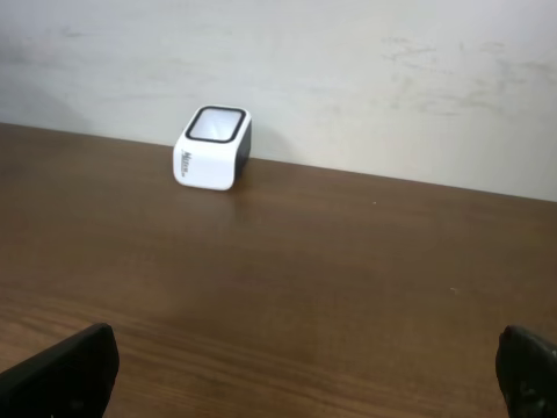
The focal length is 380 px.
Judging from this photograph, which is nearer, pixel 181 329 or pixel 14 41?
pixel 181 329

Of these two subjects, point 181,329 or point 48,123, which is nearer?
point 181,329

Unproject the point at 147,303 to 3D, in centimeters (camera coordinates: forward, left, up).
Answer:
(34.8, 11.7, -8.5)

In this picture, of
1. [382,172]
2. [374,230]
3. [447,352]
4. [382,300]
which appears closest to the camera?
[447,352]

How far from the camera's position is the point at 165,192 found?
538 millimetres

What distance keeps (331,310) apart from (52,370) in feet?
0.96

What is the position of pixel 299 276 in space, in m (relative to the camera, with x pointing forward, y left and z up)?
(0.386, -0.022, -0.069)

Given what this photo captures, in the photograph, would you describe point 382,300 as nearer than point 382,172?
Yes

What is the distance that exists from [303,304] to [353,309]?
0.153 feet

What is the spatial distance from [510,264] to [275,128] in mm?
397

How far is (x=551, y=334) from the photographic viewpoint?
12.72 inches

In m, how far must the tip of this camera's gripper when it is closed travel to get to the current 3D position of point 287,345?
0.23

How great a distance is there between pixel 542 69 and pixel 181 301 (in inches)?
21.37

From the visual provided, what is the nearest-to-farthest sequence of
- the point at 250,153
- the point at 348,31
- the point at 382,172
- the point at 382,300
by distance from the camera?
1. the point at 382,300
2. the point at 348,31
3. the point at 382,172
4. the point at 250,153

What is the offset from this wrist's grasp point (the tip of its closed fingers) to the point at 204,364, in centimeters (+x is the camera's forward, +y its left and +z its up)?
(19.8, 6.2, -8.4)

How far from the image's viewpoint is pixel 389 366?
29.2cm

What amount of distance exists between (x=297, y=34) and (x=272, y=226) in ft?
0.96

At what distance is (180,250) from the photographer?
0.42 meters

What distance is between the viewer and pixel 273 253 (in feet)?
1.38

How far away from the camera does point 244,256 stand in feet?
1.36

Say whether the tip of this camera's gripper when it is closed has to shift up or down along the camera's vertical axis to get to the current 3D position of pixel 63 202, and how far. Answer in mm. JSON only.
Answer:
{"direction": "up", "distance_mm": 43}

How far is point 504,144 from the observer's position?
54.2 cm

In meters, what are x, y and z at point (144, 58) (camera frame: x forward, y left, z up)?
(0.630, 0.220, 0.247)

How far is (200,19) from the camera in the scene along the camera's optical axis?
0.58 metres

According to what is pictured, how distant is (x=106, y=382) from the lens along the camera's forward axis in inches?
3.68

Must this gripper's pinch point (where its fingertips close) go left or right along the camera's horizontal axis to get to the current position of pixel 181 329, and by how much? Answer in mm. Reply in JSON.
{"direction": "left", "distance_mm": 87}

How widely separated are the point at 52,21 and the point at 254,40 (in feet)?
1.15
